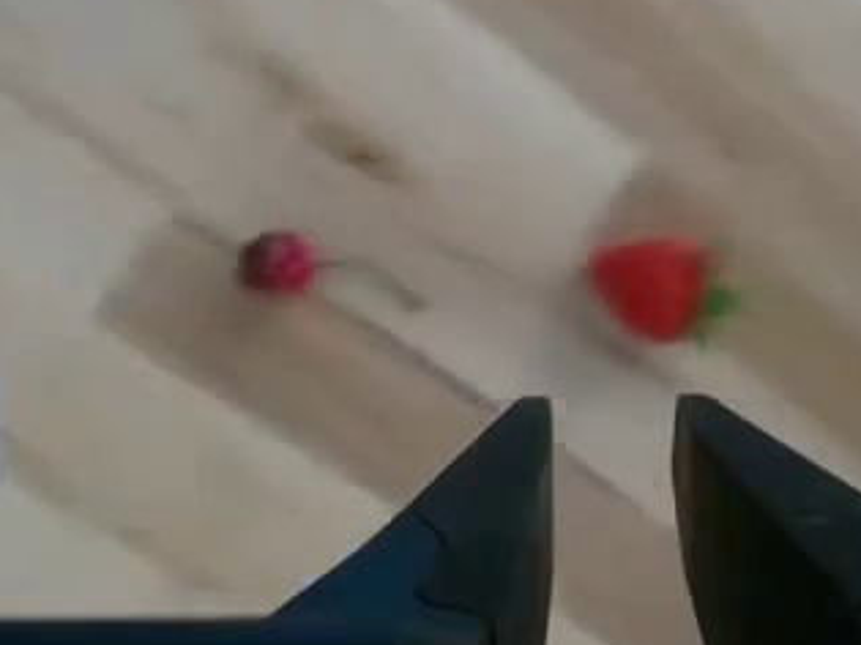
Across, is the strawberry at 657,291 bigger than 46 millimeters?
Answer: no
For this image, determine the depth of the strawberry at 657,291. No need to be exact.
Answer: 26 centimeters
